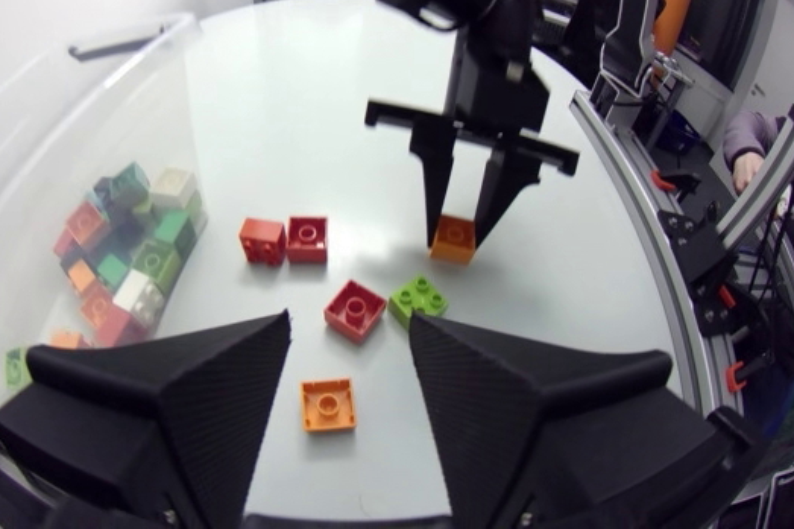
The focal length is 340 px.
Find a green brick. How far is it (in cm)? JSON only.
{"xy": [418, 295], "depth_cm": 24.0}
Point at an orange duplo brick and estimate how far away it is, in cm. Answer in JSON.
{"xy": [327, 408], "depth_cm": 19.8}
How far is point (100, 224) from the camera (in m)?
0.15
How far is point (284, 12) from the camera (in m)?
0.71
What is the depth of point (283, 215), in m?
0.31
